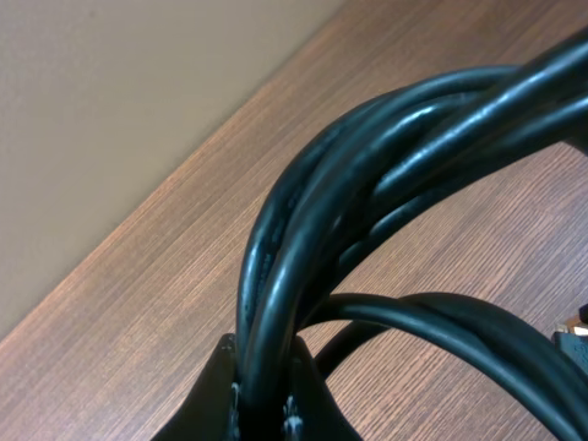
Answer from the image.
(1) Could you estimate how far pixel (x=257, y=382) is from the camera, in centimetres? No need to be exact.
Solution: About 7 centimetres
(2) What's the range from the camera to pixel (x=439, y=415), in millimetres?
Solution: About 286 millimetres
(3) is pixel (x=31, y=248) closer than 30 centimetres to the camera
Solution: Nope
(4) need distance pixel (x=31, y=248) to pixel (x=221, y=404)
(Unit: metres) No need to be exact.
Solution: About 0.48 metres
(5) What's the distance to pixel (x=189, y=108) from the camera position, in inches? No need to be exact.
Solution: About 19 inches
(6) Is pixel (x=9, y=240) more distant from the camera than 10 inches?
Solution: Yep
